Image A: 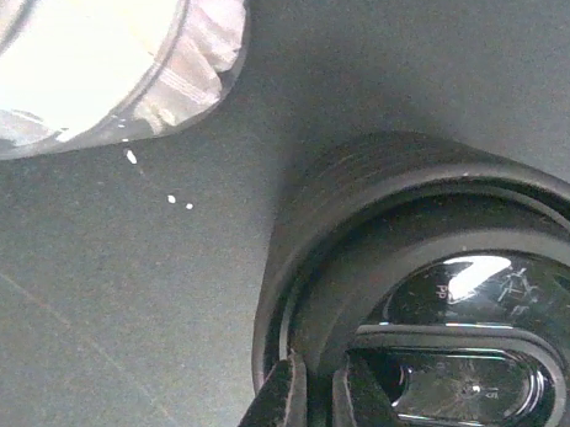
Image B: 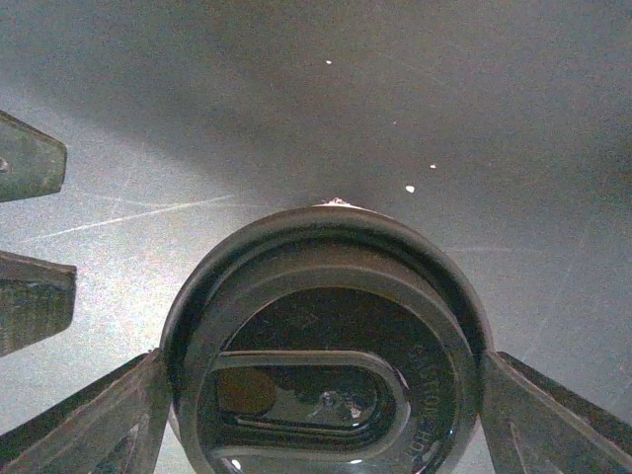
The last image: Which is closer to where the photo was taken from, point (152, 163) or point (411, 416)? The nearer to the camera, of point (152, 163) and point (411, 416), is point (411, 416).
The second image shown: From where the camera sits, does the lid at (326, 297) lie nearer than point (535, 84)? yes
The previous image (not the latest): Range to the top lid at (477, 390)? Measured from the camera, the top lid at (477, 390) is 98 mm away.
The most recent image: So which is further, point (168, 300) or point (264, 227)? Of point (168, 300) and point (264, 227), the camera is farther from point (168, 300).
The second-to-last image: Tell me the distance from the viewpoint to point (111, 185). From the lens, point (111, 185) is about 180 mm away.
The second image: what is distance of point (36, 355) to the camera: The distance between the lens and point (36, 355) is 210 mm.
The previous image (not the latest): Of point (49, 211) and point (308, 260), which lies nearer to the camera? Of point (49, 211) and point (308, 260), the camera is closer to point (308, 260).
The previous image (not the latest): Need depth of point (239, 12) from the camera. The distance between the camera and point (239, 12) comes out to 153 mm.
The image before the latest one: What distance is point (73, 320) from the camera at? Along the camera's viewing axis, point (73, 320) is 193 mm out.
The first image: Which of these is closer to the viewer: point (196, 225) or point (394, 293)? For point (196, 225) versus point (394, 293), closer to the camera is point (394, 293).
